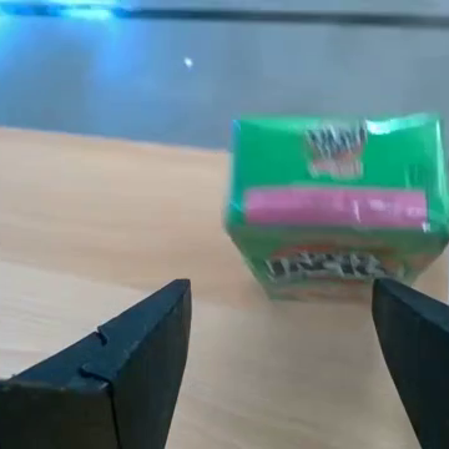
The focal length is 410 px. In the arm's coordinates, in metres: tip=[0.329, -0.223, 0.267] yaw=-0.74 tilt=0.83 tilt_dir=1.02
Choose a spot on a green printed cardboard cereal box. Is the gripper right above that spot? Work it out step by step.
Green printed cardboard cereal box: pixel (342, 220)
Going straight down, the gripper lands at: (316, 358)
Offset right in the picture ≈ 0.016 m
Offset up in the picture ≈ 0.024 m
Picture right, in the arm's axes = (cos(yaw), sin(yaw)) = (cos(-0.74), sin(-0.74)) = (0.738, -0.674)
Picture up, in the arm's axes = (-sin(yaw), cos(yaw)) = (0.674, 0.738)
Move = offset right × picture right + offset up × picture up = 0.016 × (0.738, -0.674) + 0.024 × (0.674, 0.738) = (0.028, 0.007) m
New position = tip + move = (0.329, -0.223) + (0.028, 0.007) = (0.357, -0.216) m
Distance to move = √(0.028² + 0.007²) = 0.029 m
Lined up (within 0.02 m)? 0.029 ≥ 0.02, so no
